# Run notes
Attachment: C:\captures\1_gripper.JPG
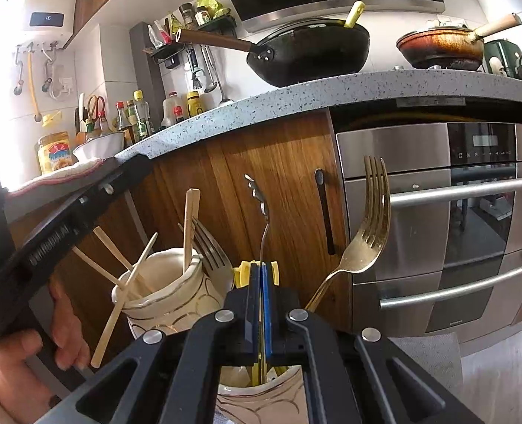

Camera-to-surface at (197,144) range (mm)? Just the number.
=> 396
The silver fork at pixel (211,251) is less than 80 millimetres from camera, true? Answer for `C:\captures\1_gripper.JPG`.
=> no
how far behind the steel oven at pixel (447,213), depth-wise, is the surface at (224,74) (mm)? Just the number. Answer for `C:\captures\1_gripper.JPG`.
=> 547
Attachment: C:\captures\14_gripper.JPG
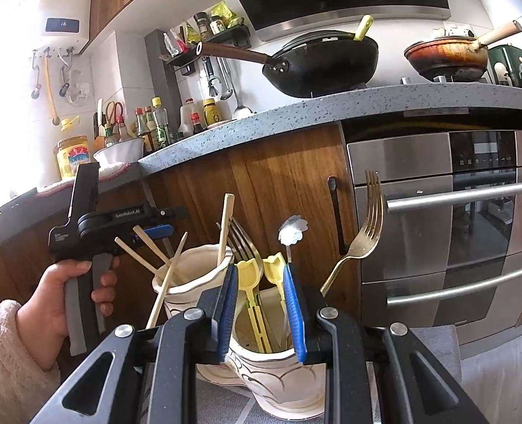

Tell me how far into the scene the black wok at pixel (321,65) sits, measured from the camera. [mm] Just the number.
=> 460
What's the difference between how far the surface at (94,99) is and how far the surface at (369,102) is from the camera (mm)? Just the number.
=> 531
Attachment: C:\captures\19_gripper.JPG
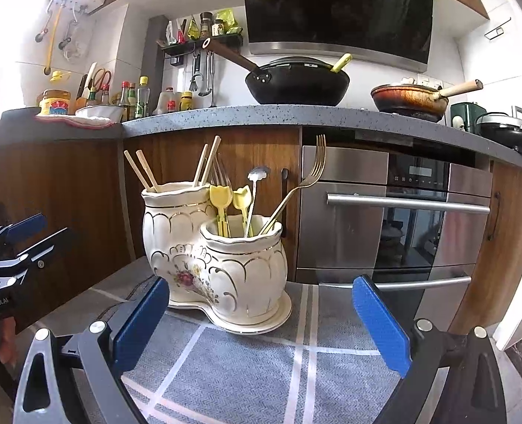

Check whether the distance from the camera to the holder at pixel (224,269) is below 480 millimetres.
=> yes
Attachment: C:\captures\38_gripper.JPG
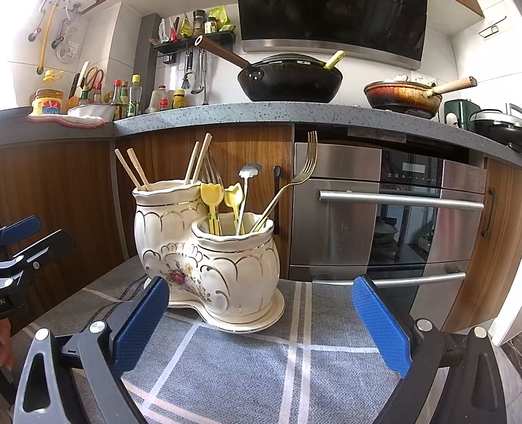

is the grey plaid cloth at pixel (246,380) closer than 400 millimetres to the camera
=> yes
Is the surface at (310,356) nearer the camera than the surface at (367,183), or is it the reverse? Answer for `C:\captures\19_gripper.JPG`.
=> surface at (310,356)
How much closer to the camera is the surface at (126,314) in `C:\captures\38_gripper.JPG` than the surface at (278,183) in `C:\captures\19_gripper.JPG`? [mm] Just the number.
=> 428
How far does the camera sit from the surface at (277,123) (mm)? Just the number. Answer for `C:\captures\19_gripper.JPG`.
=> 441
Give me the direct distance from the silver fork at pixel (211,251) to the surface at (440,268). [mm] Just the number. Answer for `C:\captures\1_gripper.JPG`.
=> 447
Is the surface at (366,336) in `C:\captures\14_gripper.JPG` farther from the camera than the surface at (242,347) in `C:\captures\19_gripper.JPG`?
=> no
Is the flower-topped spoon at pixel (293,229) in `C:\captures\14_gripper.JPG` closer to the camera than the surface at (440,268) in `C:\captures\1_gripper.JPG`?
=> yes
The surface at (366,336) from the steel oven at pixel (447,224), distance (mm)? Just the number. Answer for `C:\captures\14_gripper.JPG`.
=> 419
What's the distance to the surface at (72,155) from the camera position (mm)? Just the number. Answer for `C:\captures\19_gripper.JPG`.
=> 364
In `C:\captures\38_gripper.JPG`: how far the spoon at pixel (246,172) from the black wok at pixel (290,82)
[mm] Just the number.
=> 479
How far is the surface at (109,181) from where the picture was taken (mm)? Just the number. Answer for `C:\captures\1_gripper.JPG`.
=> 118
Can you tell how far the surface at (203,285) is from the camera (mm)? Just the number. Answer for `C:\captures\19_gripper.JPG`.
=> 214
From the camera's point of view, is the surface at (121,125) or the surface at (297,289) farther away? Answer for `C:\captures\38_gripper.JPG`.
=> surface at (121,125)
